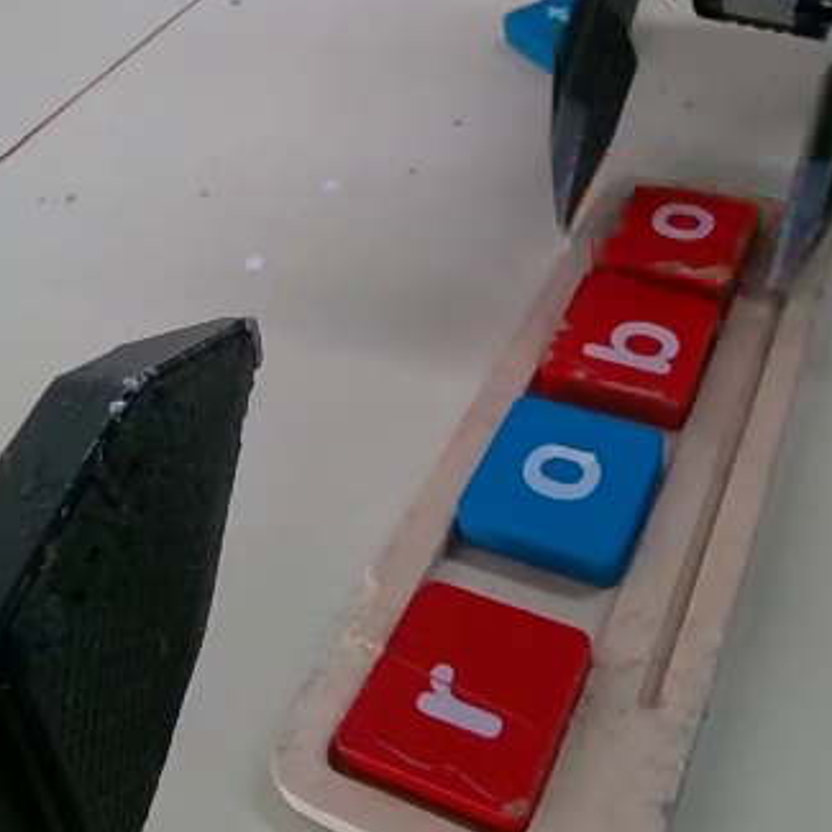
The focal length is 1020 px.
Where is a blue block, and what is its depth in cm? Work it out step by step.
Pixel: (559, 495)
Edge pixels: (484, 457), (645, 516)
Span in pixels = √((645 − 484)² + (516 − 457)²) = 171 px
Real span ≈ 3.2 cm
Depth = focal length × real span ÷ span in pixels = 1020 × 3.2 ÷ 171 = 19.1 cm
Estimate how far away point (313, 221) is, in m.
0.27
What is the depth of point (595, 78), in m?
0.25
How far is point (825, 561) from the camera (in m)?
0.18
